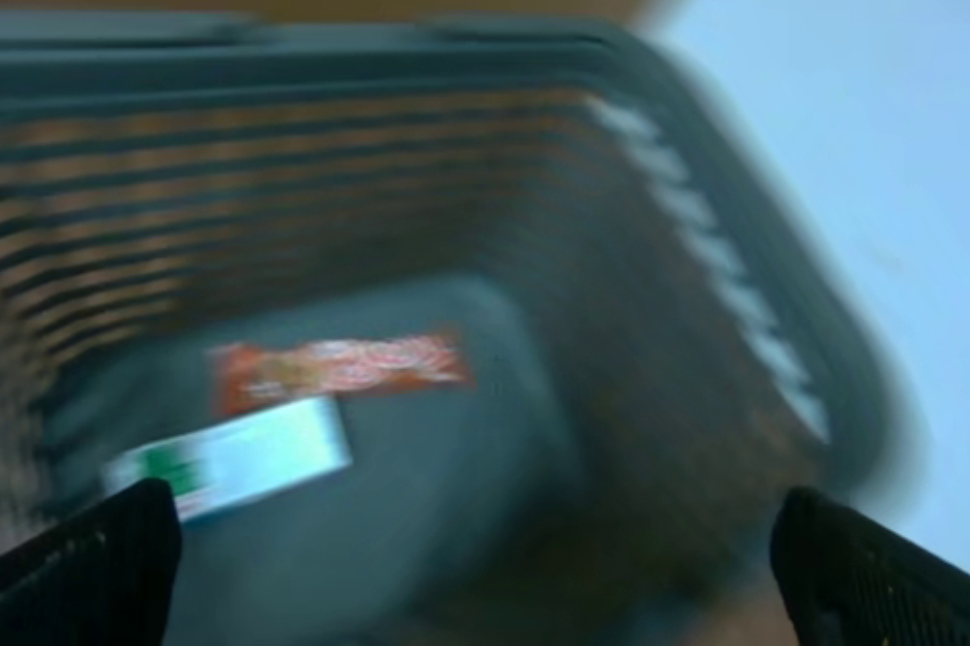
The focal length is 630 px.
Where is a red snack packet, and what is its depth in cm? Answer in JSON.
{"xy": [268, 377], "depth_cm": 45.0}
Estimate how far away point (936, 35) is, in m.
0.478
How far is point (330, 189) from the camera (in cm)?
37.2
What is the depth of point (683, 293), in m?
0.398
